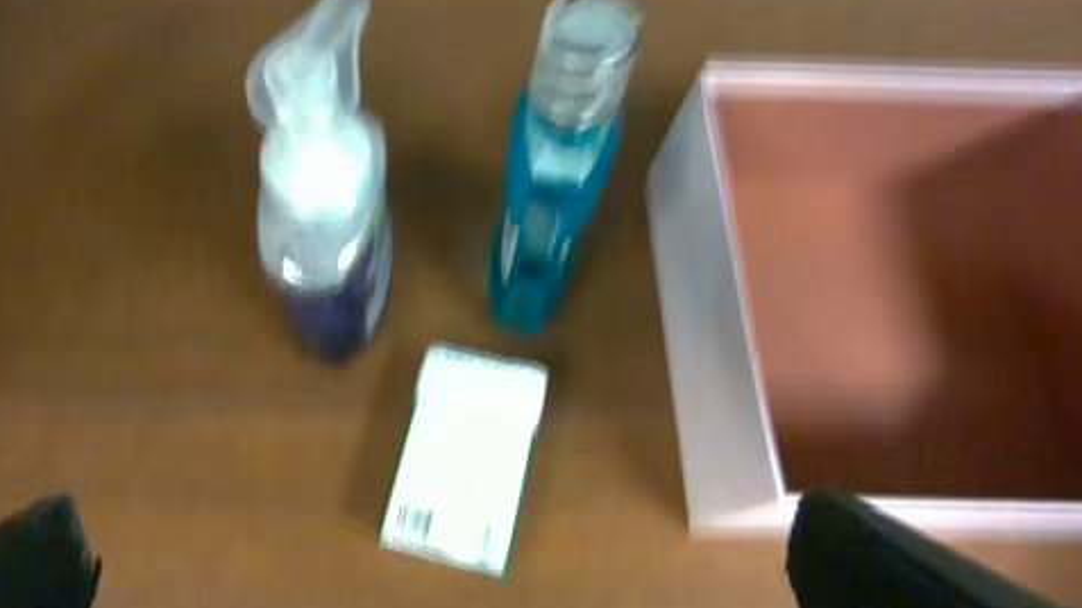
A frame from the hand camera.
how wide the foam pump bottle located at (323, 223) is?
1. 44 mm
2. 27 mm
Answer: 1.
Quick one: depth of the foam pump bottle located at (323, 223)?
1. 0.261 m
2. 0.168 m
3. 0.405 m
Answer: 1.
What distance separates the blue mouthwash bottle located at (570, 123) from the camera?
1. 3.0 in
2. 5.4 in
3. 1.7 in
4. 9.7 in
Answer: 4.
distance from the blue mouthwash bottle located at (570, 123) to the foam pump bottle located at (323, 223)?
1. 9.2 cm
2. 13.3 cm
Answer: 1.
